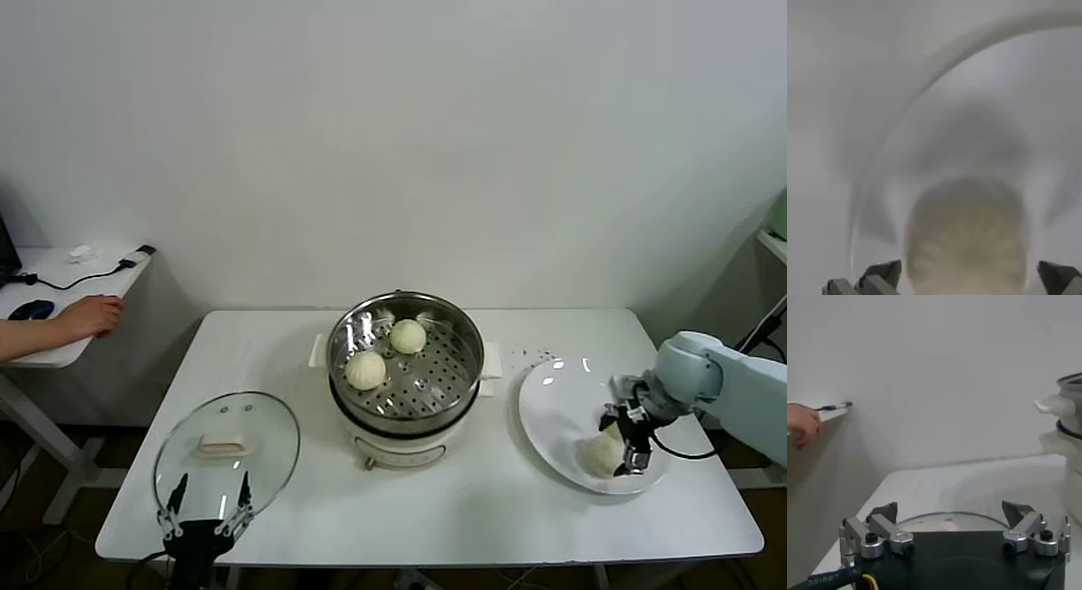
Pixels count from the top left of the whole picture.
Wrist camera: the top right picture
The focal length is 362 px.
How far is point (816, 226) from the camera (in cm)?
26.1
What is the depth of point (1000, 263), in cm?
26.6
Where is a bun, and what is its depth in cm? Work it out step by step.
Pixel: (967, 237)
Endpoints: (906, 239), (1026, 239)
Size in the image = 1026 - 906 = 120 px
Real size ~ 8.7 cm
Distance = focal length * real size / size in the image = 362 * 8.7 / 120 = 26.2 cm
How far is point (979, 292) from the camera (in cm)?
27.2
